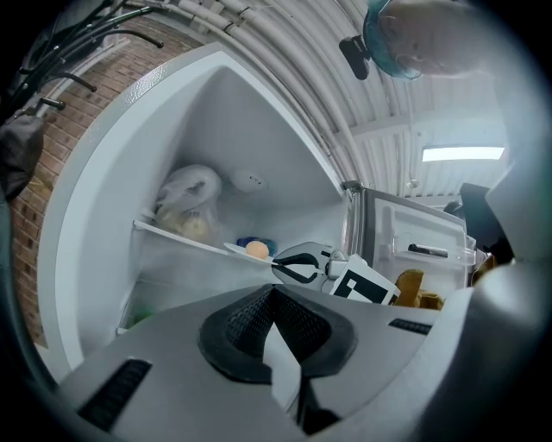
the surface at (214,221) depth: 0.427 m.
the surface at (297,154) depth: 0.243 m.
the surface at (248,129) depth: 0.205 m.
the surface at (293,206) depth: 0.465 m.
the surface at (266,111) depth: 0.170 m.
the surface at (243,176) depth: 0.342 m.
